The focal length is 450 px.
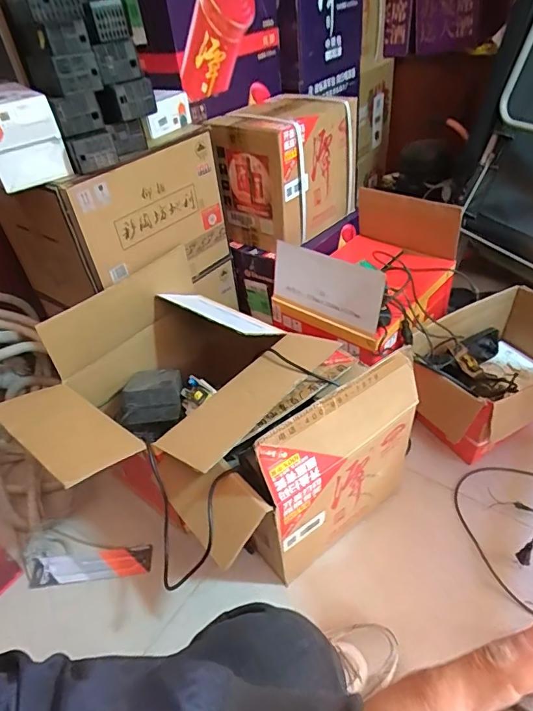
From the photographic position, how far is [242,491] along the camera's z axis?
2.250 feet

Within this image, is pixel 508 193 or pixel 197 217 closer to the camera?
pixel 197 217

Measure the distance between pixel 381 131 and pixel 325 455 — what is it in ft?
4.778

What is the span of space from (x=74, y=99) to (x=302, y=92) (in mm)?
677

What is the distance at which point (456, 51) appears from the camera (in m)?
1.502

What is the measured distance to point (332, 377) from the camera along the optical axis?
0.817 m

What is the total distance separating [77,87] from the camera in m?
0.750

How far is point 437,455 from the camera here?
1.017 metres

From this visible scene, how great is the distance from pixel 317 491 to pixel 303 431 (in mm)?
114

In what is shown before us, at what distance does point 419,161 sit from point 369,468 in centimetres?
110.5

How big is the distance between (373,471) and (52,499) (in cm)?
72.5

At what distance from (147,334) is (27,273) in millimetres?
311

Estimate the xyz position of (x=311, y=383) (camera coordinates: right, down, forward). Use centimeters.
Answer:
(7.9, 4.9, 80.4)

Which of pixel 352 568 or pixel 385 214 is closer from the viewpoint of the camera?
pixel 352 568

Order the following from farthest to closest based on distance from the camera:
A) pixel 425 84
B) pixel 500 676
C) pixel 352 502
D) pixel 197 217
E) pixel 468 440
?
pixel 425 84 → pixel 197 217 → pixel 468 440 → pixel 352 502 → pixel 500 676

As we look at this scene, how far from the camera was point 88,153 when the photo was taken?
0.759 metres

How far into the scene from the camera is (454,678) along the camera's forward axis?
20.3 centimetres

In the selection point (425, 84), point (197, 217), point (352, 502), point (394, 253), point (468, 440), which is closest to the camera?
point (352, 502)

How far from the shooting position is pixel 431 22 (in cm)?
147.7

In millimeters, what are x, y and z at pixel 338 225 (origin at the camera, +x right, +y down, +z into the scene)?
(196, -350, 1224)

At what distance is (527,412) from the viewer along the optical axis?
3.036 feet

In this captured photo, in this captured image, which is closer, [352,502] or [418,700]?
[418,700]

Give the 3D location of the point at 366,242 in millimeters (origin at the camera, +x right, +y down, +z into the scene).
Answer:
(265, -300, 1205)
